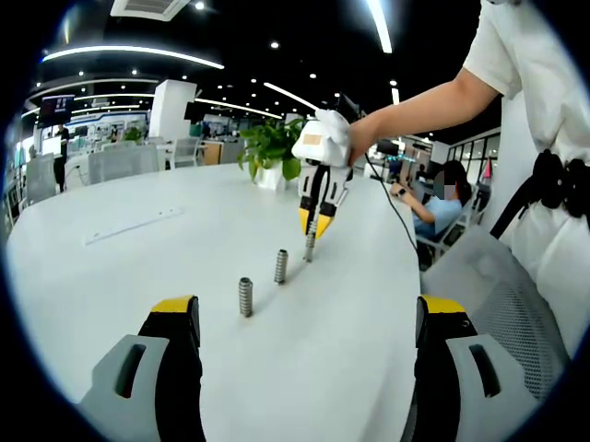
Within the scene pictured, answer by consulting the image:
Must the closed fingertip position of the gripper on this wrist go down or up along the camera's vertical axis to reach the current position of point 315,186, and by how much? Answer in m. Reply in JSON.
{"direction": "up", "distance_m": 0.107}

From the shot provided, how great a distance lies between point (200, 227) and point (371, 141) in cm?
39.0

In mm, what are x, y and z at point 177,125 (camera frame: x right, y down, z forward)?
(-3794, -2706, 4523)

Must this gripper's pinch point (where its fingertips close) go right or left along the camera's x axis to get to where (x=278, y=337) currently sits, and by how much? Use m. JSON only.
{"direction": "left", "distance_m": 0.032}

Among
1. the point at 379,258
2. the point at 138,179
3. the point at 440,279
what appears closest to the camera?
the point at 440,279

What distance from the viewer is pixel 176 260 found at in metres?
0.278

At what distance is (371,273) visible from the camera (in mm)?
348

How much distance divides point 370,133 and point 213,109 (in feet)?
22.306

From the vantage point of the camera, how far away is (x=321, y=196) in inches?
13.20

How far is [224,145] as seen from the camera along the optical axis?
446.2 centimetres

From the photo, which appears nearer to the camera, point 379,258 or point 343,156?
point 343,156

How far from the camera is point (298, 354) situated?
0.576 feet

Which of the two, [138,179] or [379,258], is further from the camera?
[138,179]

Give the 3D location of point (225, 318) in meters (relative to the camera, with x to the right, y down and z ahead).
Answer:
(-0.097, 0.127, 0.204)

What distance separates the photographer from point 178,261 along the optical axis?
10.91 inches

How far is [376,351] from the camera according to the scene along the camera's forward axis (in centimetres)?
18.5

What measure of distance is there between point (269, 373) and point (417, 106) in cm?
42.0

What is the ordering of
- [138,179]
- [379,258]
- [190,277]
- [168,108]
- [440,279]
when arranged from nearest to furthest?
[190,277], [440,279], [379,258], [138,179], [168,108]

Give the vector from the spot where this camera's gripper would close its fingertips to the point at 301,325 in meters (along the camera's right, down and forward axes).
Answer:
(-0.006, 0.080, 0.102)

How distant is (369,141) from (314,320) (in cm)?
28.7

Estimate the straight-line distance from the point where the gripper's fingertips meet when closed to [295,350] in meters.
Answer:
0.115

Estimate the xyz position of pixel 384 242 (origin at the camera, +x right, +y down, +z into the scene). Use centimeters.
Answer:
(21.9, 7.3, 49.1)

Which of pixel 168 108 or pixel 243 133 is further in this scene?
pixel 168 108

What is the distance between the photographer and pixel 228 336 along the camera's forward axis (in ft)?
0.588

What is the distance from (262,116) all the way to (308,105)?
163.3cm

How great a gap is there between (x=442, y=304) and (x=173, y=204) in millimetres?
612

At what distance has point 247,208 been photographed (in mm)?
550
